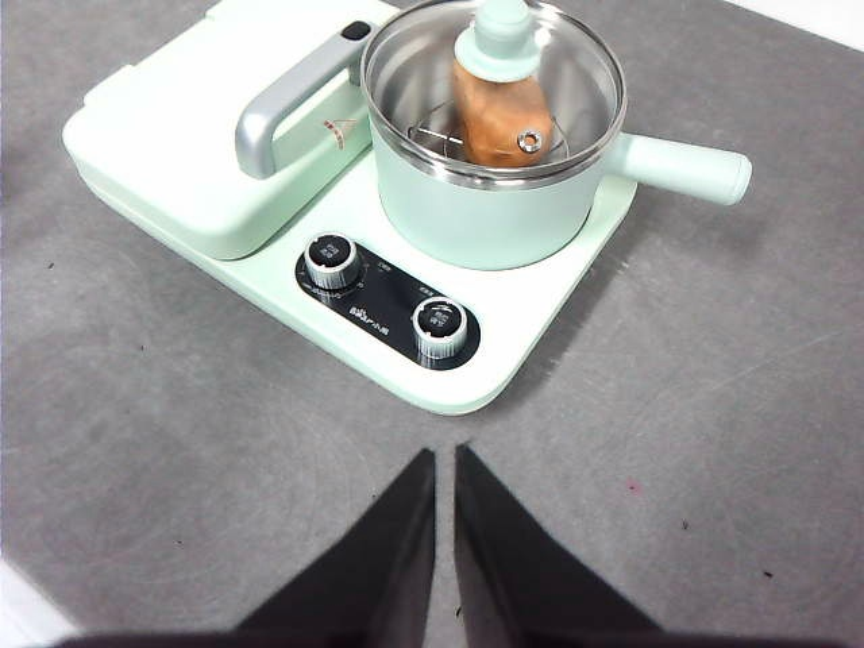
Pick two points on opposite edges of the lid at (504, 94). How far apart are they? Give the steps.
True size ≈ 15.3 cm
Opposite edges: (366, 94), (625, 94)
Size in pixels = 625 − 366 = 259 px
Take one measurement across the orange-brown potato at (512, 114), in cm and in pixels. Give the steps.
True size ≈ 5.6 cm
Opposite edges: (459, 114), (550, 114)
Size in pixels = 550 − 459 = 91 px
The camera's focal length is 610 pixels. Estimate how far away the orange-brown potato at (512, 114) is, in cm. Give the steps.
Distance = focal length × true size / size in pixels = 610 × 5.6 / 91 = 37.5 cm
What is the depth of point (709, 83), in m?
0.58
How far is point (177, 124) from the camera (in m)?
0.41
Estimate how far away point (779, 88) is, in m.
0.58
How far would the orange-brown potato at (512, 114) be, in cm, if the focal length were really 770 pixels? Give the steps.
Distance = focal length × true size / size in pixels = 770 × 5.6 / 91 = 47.4 cm
